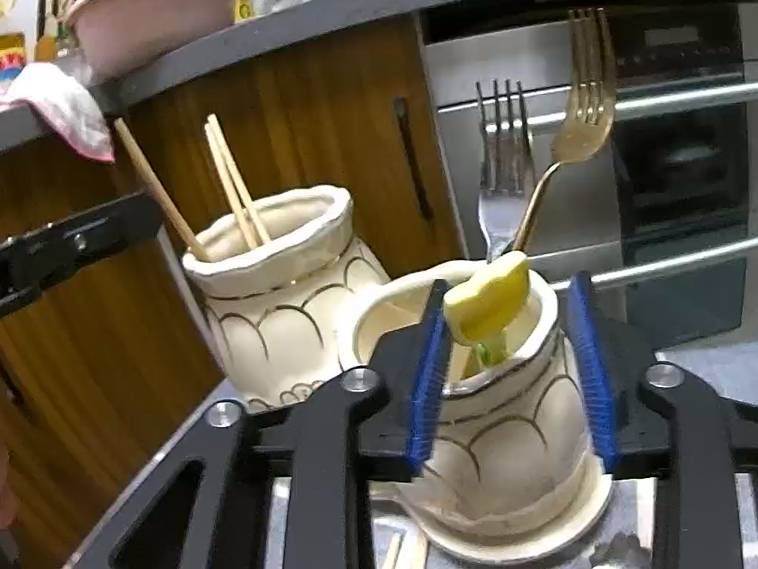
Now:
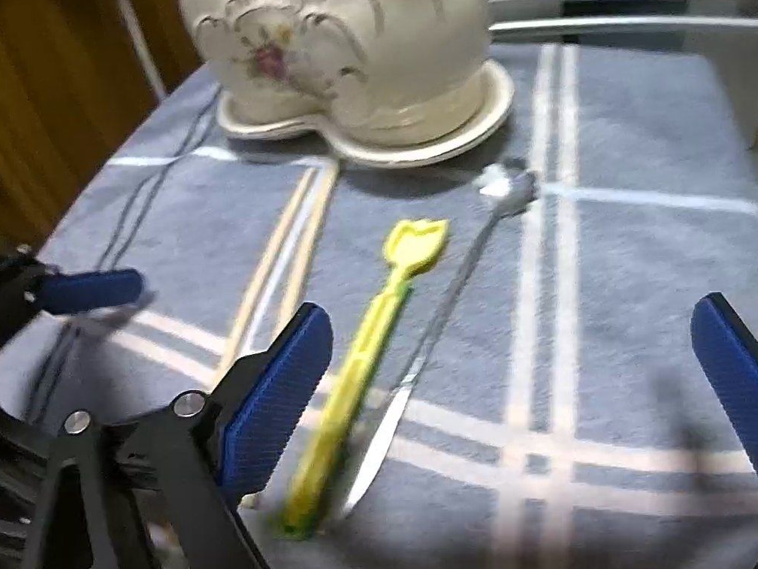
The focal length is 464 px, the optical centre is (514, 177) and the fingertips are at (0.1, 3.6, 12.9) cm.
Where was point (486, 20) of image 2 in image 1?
[582, 412]
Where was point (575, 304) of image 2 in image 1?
out of view
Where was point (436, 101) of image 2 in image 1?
[538, 501]
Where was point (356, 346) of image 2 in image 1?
out of view
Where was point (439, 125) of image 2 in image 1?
[541, 514]
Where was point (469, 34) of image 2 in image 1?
[571, 444]
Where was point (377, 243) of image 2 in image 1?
out of view
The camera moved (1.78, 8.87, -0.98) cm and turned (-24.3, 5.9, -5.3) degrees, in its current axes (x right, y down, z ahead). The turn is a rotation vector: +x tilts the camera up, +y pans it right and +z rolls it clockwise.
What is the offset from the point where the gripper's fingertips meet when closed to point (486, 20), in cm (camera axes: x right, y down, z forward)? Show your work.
Match in image 1: (582, 412)
Lens distortion: too large to triangulate
Depth by eye ≈ 19.7 cm
Right of the camera ≈ -1.2 cm
Down from the camera ≈ -7.0 cm
Offset = (right, down, depth) − fingertips = (-1.2, -7.0, 19.7) − (0.1, 3.6, 12.9) = (-1.3, -10.6, 6.8) cm
Would the fingertips close on that exact spot? no
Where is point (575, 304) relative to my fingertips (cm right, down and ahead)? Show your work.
Match in image 1: out of view, so can't triangulate
Depth by eye ≈ 16.8 cm
Right of the camera = (x − centre x) × depth ÷ focal length = (575 − 514) × 16.8 ÷ 464 = 2.2 cm
Down from the camera = (y − centre y) × depth ÷ focal length = (304 − 177) × 16.8 ÷ 464 = 4.6 cm
Offset = (right, down, depth) − fingertips = (2.2, 4.6, 16.8) − (0.1, 3.6, 12.9) = (2.1, 1.0, 3.9) cm
Would the fingertips close on that exact spot? no
